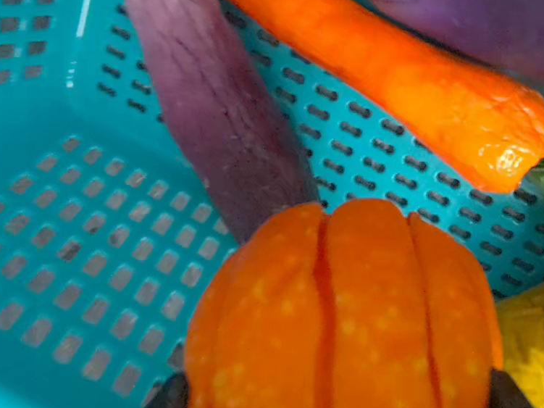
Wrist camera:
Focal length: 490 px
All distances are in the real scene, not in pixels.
how far away is the spot at (394, 218) from the spot at (111, 186)
0.142 meters
Along the viewing direction, how far away is the spot at (485, 164)?
0.152 meters
Is the spot at (17, 272) at a shallower depth than the spot at (479, 169)? Write 1 for yes and 0 for no.
0
Distance of the spot at (53, 358) from the lens?
0.166 meters
Out of the spot at (111, 186) and the spot at (394, 218), which one is the farther away?
the spot at (111, 186)
How far are the spot at (53, 358) and the spot at (17, 272) from each other?
0.032 meters
